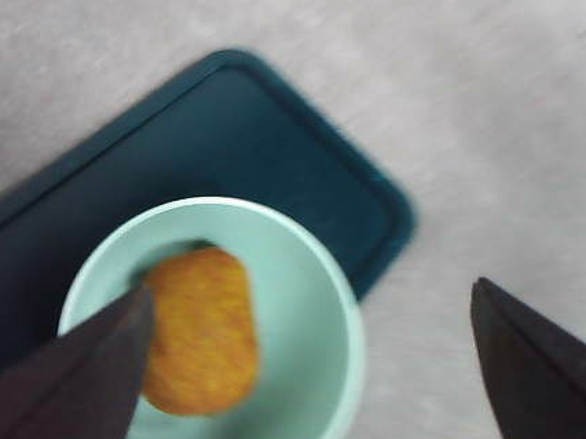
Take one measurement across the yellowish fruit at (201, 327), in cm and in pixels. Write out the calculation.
Real size: about 7.2 cm
Opposite edges: (201, 248), (201, 414)
Size in pixels = 414 - 248 = 166 px
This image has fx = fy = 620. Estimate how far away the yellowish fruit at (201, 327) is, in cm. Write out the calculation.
Distance = focal length * real size / size in pixels = 620 * 7.2 / 166 = 26.9 cm
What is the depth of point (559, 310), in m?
0.379
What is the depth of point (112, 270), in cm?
27.4
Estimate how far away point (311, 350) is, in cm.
29.2
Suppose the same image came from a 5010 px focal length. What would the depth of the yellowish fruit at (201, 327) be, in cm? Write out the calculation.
Distance = focal length * real size / size in pixels = 5010 * 7.2 / 166 = 217.3 cm
